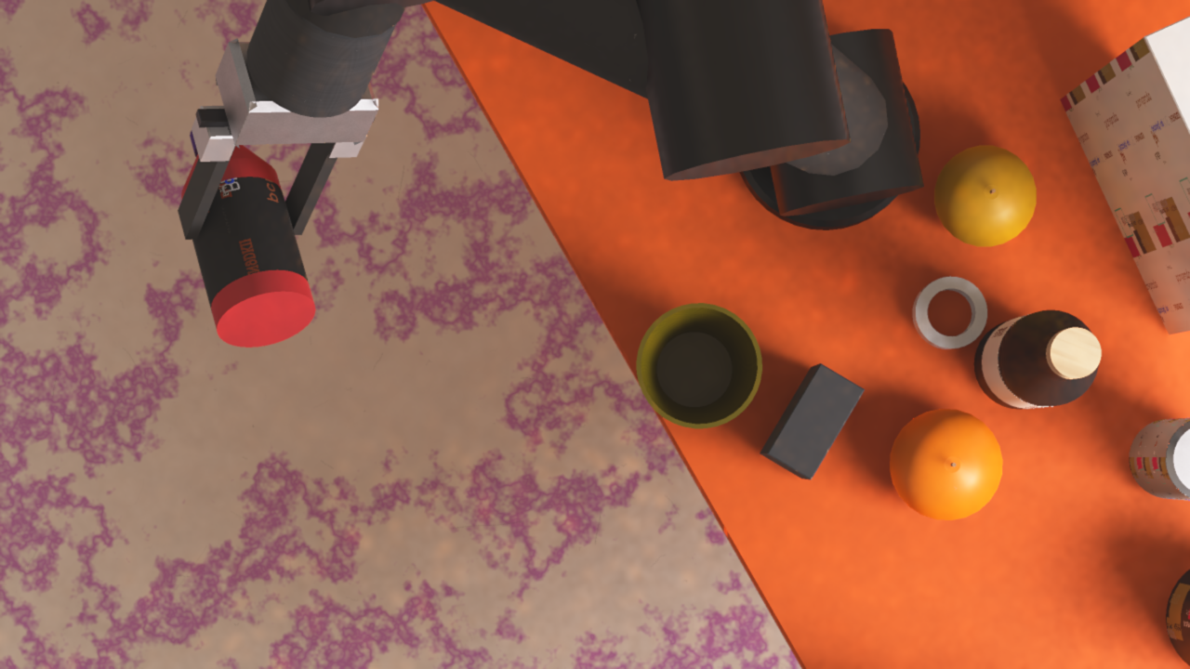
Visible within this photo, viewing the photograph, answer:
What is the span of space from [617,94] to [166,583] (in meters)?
1.07

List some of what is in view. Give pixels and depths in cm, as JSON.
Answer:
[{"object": "cup", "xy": [699, 365], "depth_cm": 196.4}, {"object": "box", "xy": [812, 421], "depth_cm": 188.1}]

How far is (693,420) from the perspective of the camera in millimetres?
1893

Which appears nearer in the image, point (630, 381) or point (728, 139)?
point (728, 139)

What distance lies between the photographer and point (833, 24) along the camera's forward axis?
1.98 metres

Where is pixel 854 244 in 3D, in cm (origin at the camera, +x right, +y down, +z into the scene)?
(17.4, -6.0, 197.1)

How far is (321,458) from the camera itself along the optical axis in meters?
2.87

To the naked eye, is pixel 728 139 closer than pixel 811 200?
Yes

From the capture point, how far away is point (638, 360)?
1878mm

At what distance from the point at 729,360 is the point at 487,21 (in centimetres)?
52.2

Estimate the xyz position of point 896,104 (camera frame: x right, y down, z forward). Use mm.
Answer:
(189, -144, 1849)

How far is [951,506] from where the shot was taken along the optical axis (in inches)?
75.08

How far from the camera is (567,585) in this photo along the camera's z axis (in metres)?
2.87

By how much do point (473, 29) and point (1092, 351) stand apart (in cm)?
49.4

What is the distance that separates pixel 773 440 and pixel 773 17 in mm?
531

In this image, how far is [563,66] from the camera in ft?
6.48

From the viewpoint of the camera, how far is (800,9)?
141.4cm

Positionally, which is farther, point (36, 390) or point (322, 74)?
point (36, 390)
